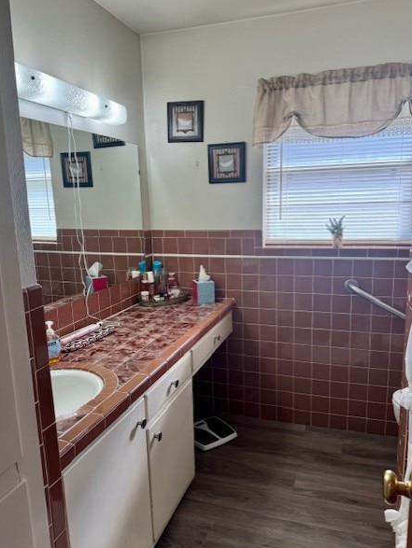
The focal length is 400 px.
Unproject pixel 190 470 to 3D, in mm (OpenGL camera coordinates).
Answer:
(-80, -989, -2014)

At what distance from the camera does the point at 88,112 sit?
2.03m

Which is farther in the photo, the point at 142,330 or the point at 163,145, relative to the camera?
the point at 163,145

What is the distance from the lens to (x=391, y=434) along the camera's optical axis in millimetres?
2477

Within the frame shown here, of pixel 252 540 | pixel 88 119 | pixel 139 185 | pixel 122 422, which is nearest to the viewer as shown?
pixel 122 422

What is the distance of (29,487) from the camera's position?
82 cm

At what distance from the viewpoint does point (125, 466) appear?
1.38 meters

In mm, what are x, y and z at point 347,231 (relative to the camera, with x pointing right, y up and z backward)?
(840, 250, -2404)

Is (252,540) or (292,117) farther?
(292,117)

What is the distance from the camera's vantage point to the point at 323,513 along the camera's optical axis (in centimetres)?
190

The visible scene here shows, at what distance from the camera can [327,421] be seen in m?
2.60

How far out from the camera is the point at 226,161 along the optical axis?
253 cm

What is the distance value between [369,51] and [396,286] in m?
1.30

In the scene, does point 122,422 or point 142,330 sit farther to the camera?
point 142,330

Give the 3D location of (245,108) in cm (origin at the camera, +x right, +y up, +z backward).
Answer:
(24, 99, -245)

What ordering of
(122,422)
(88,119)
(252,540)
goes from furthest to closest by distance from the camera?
(88,119), (252,540), (122,422)

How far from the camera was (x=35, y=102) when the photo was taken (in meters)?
1.75

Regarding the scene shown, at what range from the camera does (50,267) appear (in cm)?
182

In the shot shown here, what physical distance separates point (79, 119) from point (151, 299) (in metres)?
1.10

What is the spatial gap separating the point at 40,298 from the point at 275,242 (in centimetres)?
185

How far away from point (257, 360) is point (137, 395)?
1.40m

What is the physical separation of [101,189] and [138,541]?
1.67 metres

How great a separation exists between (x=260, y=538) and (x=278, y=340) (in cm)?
115
